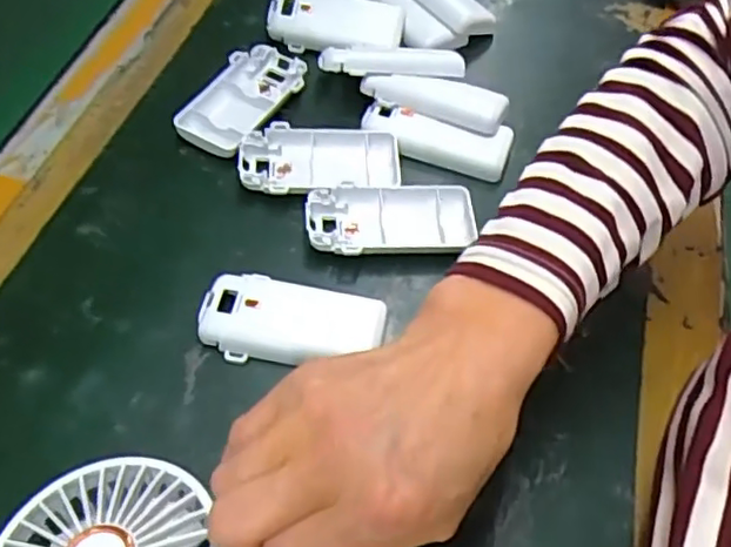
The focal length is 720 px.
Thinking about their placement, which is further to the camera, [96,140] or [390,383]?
[96,140]

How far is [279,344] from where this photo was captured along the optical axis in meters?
0.357

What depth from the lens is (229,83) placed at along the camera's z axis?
0.471m

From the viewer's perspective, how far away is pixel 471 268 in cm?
28.0

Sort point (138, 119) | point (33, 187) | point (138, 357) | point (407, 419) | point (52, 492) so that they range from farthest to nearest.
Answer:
point (138, 119), point (33, 187), point (138, 357), point (52, 492), point (407, 419)

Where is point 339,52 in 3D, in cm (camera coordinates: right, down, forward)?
(-1.7, -14.3, 46.3)

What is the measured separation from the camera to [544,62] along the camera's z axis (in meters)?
0.518

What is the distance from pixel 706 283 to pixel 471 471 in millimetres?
240

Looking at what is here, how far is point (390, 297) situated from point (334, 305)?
0.035m

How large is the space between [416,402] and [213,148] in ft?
0.855

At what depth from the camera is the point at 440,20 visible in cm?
52.2

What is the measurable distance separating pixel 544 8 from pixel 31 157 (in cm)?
39.3

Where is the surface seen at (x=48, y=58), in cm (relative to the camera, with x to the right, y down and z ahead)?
(-66.0, -45.0, 149.4)

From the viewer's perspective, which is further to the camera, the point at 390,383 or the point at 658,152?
the point at 658,152

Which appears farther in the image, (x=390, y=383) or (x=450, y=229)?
(x=450, y=229)

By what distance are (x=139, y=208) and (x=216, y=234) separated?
49 millimetres

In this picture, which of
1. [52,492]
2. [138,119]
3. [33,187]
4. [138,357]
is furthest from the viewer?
[138,119]

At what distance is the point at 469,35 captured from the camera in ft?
1.706

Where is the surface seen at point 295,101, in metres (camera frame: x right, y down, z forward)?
(-0.046, -0.114, 0.476)

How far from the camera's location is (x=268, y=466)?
0.236m

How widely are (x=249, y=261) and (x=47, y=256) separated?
10.9 centimetres

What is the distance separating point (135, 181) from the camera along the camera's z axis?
43.0 cm

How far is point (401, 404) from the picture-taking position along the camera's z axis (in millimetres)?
240
